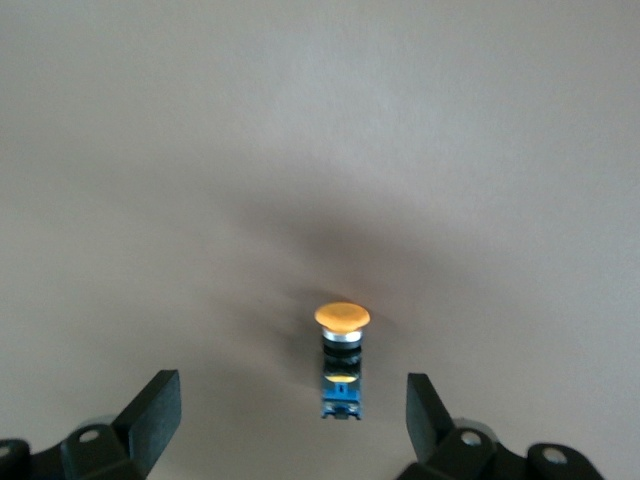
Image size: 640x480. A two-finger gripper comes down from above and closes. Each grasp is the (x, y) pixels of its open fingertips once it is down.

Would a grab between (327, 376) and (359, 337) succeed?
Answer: No

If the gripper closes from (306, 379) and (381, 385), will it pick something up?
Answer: Yes

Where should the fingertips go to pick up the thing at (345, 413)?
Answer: [[311, 353], [375, 356]]

